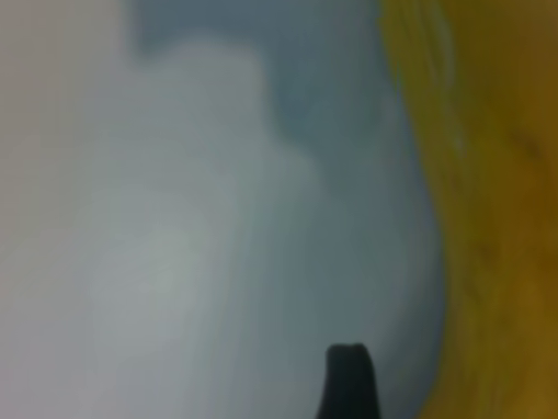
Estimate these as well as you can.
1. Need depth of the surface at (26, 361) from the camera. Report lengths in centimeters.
It's roughly 19.9 centimeters from the lens.
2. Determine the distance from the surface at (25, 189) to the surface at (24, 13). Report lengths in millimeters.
Approximately 55 millimeters.
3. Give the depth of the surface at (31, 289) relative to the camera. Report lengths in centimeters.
19.3 centimeters, roughly.
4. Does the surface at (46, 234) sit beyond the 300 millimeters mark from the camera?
no
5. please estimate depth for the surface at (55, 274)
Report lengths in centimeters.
Around 19.2 centimeters.
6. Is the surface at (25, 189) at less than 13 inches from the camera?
yes
